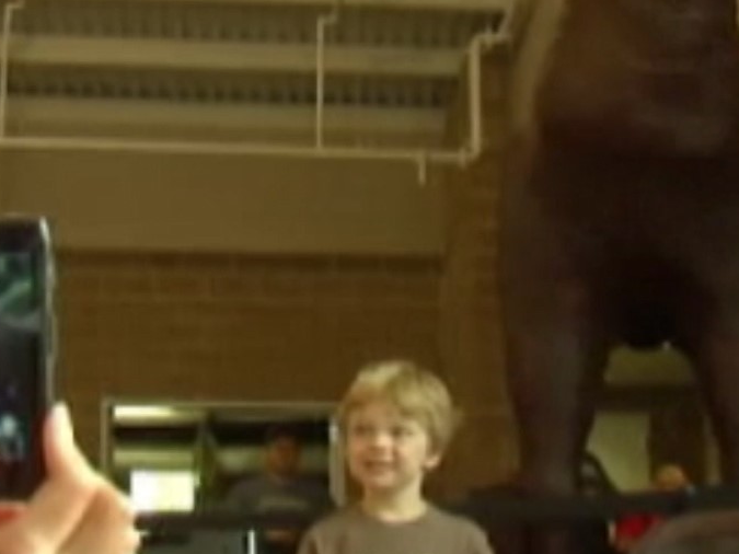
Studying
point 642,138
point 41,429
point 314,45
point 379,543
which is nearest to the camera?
point 41,429

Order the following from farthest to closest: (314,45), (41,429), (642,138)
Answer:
1. (314,45)
2. (642,138)
3. (41,429)

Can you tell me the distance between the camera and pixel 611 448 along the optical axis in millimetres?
9584

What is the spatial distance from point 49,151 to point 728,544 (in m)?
7.44

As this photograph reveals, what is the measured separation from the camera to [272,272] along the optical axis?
35.8 ft

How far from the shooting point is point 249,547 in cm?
372

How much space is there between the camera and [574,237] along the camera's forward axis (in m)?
4.75

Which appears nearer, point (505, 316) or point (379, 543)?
point (379, 543)

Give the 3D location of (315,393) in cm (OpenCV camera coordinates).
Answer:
(-25, 54, 1090)

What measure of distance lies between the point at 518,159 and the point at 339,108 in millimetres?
6098

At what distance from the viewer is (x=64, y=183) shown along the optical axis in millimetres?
10778

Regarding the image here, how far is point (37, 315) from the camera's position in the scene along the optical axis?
1.21 metres

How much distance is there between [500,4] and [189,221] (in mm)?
1895

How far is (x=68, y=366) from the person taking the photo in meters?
10.7

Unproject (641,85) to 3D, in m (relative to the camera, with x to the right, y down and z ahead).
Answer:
(0.54, -0.38, 4.63)

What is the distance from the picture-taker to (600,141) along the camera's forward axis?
4.68 m

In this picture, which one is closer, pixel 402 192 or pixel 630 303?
pixel 630 303

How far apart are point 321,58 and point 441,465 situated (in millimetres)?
1933

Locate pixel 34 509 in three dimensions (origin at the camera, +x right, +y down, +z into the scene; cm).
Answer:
(-15, 10, 103)

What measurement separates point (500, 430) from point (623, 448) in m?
0.62

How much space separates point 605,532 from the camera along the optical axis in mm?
5037

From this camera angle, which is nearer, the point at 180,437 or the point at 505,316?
the point at 505,316

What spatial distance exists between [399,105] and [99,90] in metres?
1.39
